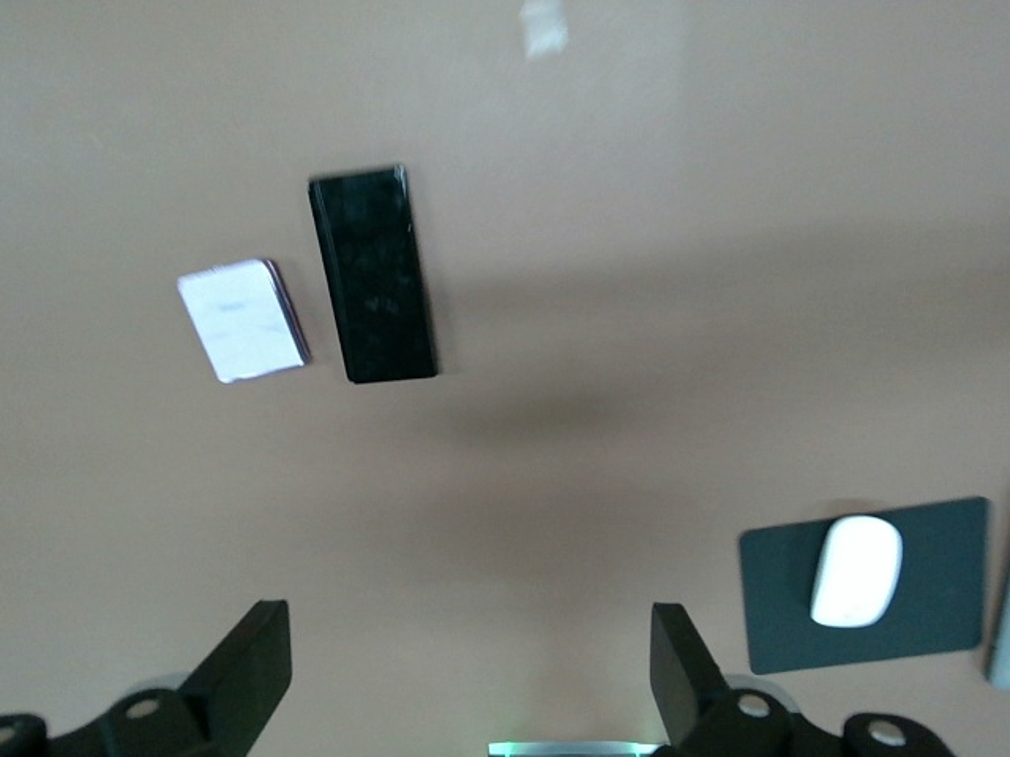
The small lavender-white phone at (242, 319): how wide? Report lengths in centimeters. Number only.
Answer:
7.7
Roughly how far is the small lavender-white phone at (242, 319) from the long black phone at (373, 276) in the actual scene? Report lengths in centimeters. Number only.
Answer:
10.6
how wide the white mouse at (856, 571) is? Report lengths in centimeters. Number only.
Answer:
6.5
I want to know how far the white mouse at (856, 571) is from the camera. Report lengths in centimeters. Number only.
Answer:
50.6
